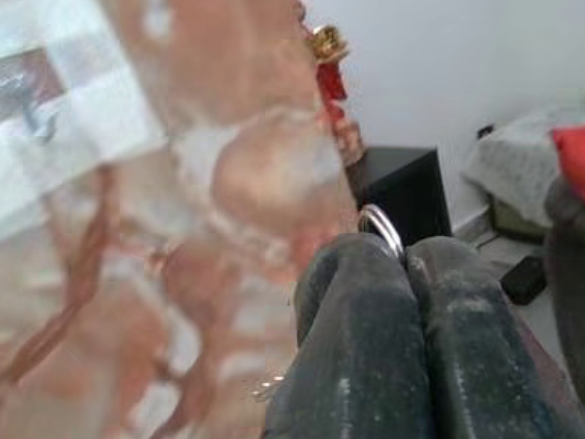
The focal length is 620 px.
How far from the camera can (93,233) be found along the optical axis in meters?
0.29

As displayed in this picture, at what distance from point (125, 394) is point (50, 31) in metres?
0.17

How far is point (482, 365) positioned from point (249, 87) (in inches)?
11.46

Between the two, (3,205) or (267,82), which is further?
(267,82)

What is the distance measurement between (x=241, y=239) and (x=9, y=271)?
11.3 cm

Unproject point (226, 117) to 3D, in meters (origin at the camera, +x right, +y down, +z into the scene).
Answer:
(-0.034, -0.053, 0.326)

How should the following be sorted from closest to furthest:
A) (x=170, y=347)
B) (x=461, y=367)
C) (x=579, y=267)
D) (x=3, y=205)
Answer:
(x=461, y=367), (x=3, y=205), (x=170, y=347), (x=579, y=267)

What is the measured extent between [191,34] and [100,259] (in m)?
0.12

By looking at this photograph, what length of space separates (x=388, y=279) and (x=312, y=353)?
1.5 cm

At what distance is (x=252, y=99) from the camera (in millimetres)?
335

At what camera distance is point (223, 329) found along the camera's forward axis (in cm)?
33.0

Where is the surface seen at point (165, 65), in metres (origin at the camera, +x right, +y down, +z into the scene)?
(-0.060, -0.074, 0.305)

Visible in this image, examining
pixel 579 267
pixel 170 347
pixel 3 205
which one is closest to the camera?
pixel 3 205

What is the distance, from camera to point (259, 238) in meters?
0.34

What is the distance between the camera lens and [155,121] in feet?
0.99

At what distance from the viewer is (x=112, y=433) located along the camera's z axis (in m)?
0.30

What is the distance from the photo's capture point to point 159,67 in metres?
0.30

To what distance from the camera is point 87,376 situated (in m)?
0.29

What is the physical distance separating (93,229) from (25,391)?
0.08 m

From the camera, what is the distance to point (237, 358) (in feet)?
1.10

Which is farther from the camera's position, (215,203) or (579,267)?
(579,267)

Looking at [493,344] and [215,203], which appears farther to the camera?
[215,203]

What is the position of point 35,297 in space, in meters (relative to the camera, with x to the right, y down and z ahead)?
(-0.110, 0.034, 0.275)
